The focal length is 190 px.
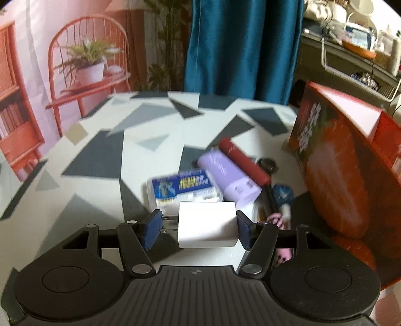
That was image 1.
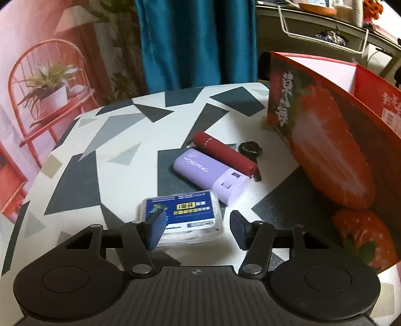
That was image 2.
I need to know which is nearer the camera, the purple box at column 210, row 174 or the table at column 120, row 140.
purple box
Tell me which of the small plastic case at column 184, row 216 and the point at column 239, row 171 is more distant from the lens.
point at column 239, row 171
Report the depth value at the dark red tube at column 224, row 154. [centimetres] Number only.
23.8
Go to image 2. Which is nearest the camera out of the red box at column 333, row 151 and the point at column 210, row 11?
red box at column 333, row 151
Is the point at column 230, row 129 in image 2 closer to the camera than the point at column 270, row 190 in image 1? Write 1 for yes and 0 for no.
0
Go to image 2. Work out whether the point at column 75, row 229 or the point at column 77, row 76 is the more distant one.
point at column 77, row 76
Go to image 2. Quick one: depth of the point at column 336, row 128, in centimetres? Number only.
14.3
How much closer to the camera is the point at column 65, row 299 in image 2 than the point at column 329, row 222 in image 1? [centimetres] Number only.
14.5
